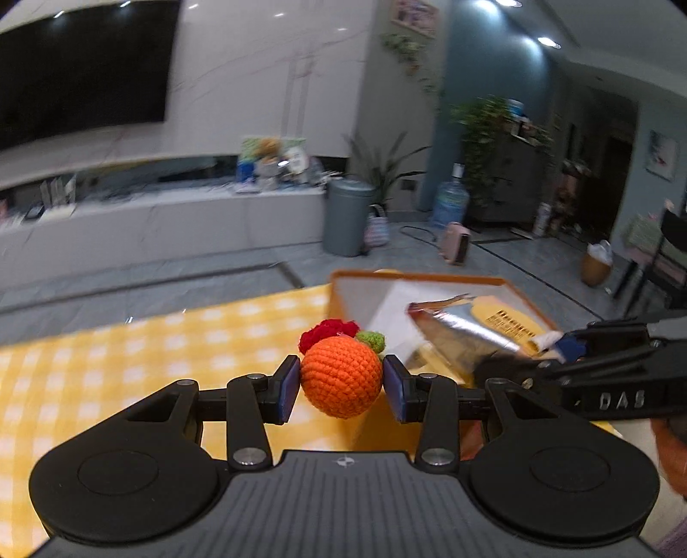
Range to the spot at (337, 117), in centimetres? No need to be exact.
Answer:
~183 centimetres.
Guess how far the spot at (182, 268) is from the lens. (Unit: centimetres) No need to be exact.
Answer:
~141 centimetres.
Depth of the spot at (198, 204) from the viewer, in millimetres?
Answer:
~1413 millimetres.
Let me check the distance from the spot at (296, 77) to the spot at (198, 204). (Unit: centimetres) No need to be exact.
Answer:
~93 centimetres.
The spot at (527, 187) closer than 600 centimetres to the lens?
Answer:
Yep.
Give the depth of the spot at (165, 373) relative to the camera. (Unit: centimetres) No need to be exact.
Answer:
~35 centimetres.
